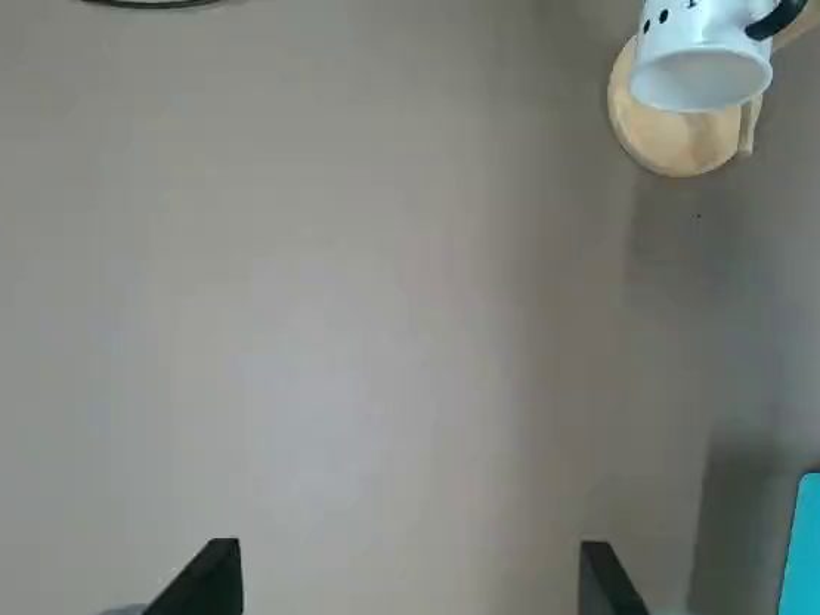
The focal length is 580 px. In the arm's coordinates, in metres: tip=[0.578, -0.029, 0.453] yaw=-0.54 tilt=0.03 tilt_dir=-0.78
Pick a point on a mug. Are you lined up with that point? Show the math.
Mug: at (702, 52)
Spot straight below the gripper: (430, 353)
Gap right in the image ≈ 0.181 m
Gap up in the image ≈ 0.220 m
Image right, in the arm's axes = (cos(yaw), sin(yaw)) = (cos(-0.54), sin(-0.54)) = (0.858, -0.514)
Image up, in the arm's axes = (-sin(yaw), cos(yaw)) = (0.514, 0.858)
Move = gap right * image right + gap up * image up = 0.181 * (0.858, -0.514) + 0.220 * (0.514, 0.858) = (0.268, 0.096) m
Goal = tip + move = (0.578, -0.029) + (0.268, 0.096) = (0.846, 0.067) m
Distance to move = sqrt(0.268^2 + 0.096^2) = 0.285 m
Lined up (within 0.02 m)? 0.285 >= 0.02, so no
